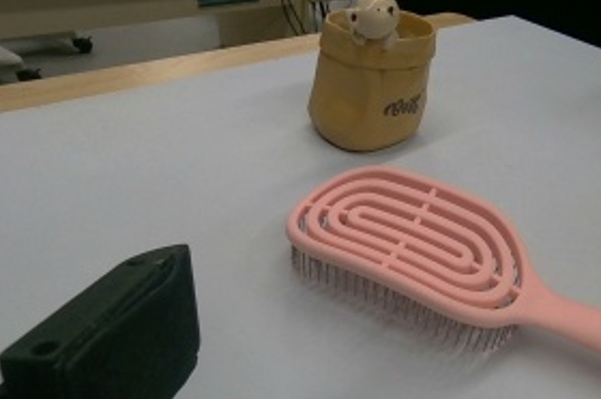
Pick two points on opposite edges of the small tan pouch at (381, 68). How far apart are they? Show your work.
Real size ≈ 7.5 cm
Edge pixels: (319, 57), (428, 77)
Size in pixels = sqrt((428 - 319)^2 + (77 - 57)^2) = 111 px
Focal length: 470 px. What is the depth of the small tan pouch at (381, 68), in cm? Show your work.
Depth = focal length * real size / size in pixels = 470 * 7.5 / 111 = 31.8 cm
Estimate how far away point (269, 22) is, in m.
1.733
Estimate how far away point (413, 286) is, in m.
0.186
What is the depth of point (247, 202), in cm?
27.2
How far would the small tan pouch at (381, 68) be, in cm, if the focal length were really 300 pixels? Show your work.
Depth = focal length * real size / size in pixels = 300 * 7.5 / 111 = 20.3 cm
